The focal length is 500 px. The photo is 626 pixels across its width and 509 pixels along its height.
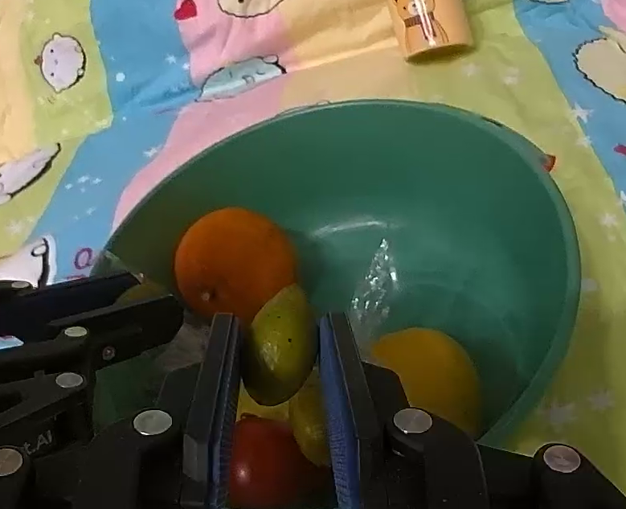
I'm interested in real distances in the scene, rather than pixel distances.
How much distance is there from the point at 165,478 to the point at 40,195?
46.8cm

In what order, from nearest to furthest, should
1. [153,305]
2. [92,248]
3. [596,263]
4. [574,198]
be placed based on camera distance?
1. [153,305]
2. [596,263]
3. [574,198]
4. [92,248]

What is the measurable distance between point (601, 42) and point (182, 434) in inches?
19.81

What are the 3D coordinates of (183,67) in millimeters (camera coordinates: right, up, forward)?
(-148, 213, 529)

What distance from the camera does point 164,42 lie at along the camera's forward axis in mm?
513

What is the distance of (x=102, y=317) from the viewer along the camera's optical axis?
0.482ft

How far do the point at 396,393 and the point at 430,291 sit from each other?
0.166m

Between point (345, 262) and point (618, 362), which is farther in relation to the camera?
point (345, 262)

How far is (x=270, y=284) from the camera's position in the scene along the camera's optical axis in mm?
237

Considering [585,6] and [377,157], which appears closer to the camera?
[377,157]

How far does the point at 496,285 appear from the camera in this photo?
23.5cm

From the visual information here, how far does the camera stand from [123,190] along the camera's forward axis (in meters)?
0.397

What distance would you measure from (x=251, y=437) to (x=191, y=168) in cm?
15.7

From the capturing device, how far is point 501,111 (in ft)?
1.147

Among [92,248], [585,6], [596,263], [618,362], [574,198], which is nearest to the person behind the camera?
[618,362]

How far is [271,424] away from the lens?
0.155 m

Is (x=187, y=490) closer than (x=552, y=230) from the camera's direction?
Yes

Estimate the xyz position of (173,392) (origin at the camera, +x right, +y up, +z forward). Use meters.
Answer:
(-0.028, -0.028, 0.095)

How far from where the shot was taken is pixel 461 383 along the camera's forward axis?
172 mm

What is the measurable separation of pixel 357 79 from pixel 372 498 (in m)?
0.413

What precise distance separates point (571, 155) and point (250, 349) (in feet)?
0.910

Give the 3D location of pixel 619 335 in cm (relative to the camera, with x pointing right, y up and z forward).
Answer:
(15.1, -4.4, 21.0)

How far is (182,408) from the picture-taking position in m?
0.089
